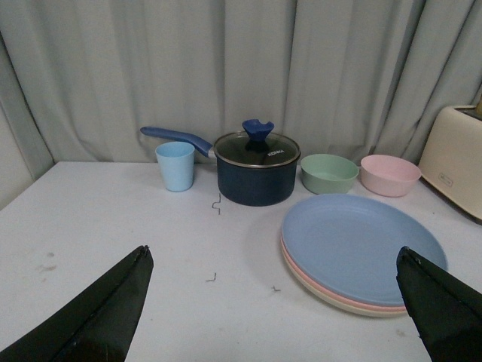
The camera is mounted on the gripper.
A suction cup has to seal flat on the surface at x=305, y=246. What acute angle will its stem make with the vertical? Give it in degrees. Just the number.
15
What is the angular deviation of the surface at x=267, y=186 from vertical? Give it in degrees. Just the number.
6
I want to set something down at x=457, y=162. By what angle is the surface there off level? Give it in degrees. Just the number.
89
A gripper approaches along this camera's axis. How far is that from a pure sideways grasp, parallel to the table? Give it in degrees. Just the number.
30
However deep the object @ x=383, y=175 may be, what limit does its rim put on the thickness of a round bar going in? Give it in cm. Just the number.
11
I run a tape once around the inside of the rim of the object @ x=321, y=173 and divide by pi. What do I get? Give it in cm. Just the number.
10
